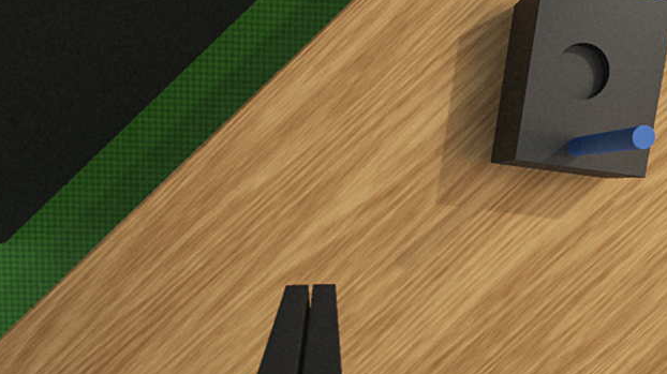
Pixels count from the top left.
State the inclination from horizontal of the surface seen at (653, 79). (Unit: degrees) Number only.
0

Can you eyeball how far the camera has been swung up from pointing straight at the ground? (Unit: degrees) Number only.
1

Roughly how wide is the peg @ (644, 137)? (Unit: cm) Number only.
1.0

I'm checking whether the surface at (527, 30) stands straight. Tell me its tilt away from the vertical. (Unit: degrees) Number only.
0

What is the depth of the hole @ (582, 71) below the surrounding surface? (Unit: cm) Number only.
0.6

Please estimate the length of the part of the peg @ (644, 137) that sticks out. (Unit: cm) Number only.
5.0

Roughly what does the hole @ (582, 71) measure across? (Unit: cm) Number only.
2.9

